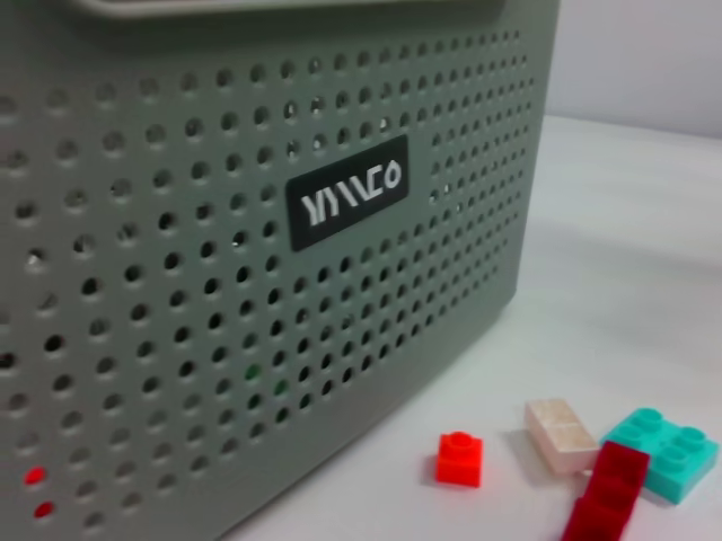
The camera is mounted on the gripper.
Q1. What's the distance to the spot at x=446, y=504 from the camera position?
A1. The camera is 23.3 cm from the spot at x=446, y=504.

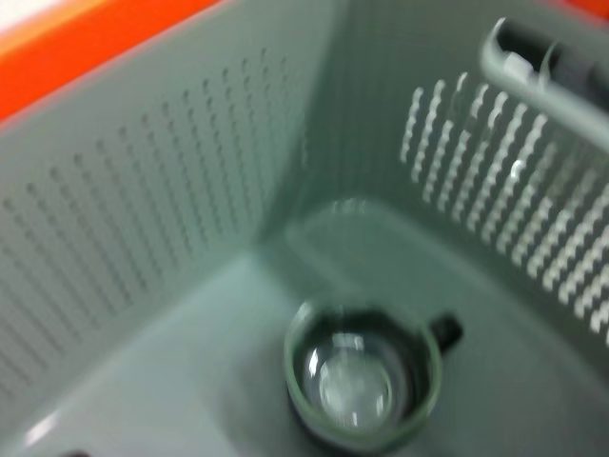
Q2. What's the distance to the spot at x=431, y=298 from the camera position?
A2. The camera is 38.3 cm from the spot at x=431, y=298.

